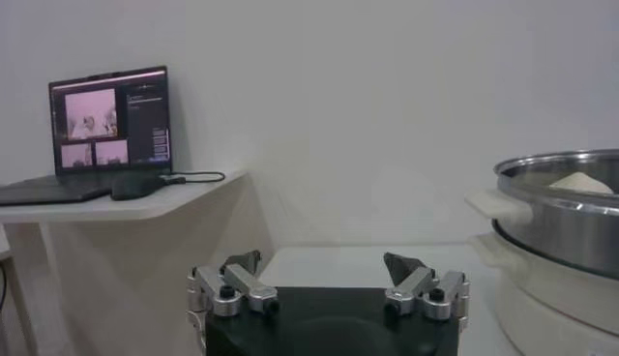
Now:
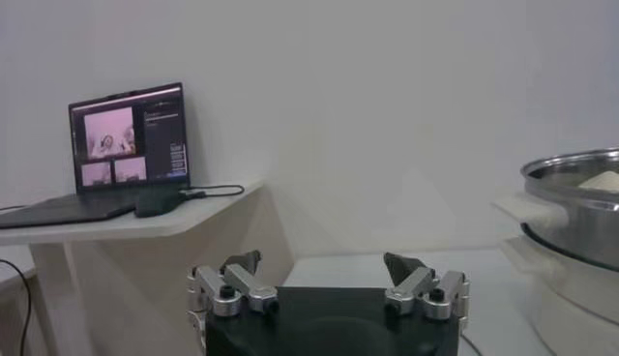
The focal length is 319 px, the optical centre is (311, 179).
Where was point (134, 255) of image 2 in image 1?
[115, 239]
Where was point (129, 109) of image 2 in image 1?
[111, 91]
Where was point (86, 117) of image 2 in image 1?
[67, 97]
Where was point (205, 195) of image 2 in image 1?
[185, 181]
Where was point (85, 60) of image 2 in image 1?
[67, 37]
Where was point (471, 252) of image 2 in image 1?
[447, 246]
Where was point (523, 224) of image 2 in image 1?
[494, 221]
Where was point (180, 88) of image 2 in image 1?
[164, 71]
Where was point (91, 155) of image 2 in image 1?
[71, 136]
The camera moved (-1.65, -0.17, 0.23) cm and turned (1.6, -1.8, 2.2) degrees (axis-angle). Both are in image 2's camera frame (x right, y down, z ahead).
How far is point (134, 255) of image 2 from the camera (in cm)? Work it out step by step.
Same point in image 1: (115, 239)
Lens distortion: small
With the camera's turn undone = (115, 239) rotated by (-1.6, 1.8, -2.2) degrees = (130, 254)
Parallax in x = 130 - 134 = -4 px, too small to triangulate
Depth by eye ≈ 91.6 cm
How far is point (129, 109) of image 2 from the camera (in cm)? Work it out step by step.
Same point in image 1: (111, 91)
Lens distortion: small
With the camera's turn undone = (111, 91) rotated by (-1.6, 1.8, -2.2) degrees = (123, 109)
Parallax in x = 123 - 129 = -6 px, too small to triangulate
Depth by eye ≈ 80.3 cm
